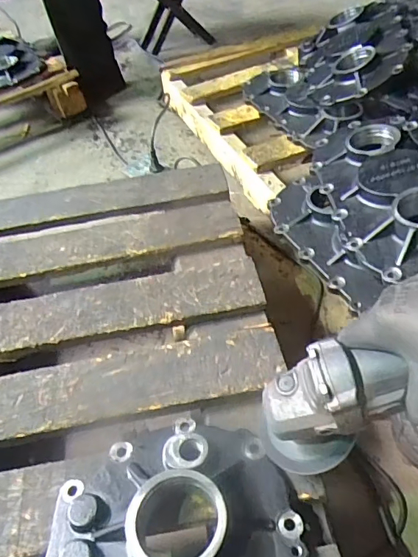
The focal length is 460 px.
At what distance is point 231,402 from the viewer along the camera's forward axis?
538 mm

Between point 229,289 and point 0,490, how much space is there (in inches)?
13.87

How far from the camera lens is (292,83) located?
1049 millimetres

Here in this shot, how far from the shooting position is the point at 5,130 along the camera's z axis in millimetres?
1280

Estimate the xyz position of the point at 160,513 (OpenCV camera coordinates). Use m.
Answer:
(-0.047, 0.227, 0.444)

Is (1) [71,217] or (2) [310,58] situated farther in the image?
(2) [310,58]

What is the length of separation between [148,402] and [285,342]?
0.918 ft

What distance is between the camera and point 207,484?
417 millimetres

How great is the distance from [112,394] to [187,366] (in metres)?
0.092

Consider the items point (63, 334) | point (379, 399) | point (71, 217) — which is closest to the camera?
point (379, 399)

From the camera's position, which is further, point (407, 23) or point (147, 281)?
point (407, 23)

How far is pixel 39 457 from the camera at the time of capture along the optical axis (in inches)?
24.52

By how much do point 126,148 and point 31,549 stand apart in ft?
3.083

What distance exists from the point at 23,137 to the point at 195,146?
1.589 ft

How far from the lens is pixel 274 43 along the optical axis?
1.294 m

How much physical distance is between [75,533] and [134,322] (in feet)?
0.839

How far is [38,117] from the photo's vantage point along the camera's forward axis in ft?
4.418

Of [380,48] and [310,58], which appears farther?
[310,58]

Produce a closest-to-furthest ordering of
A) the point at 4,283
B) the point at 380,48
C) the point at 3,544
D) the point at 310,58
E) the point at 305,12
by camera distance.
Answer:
the point at 3,544 < the point at 4,283 < the point at 380,48 < the point at 310,58 < the point at 305,12

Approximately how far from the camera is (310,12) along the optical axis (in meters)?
1.787

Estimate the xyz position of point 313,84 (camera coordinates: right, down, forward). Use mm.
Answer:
(224, -415, 999)

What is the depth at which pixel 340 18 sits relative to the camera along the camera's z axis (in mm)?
1040

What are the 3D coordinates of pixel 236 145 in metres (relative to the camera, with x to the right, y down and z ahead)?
(0.058, -0.280, 0.982)
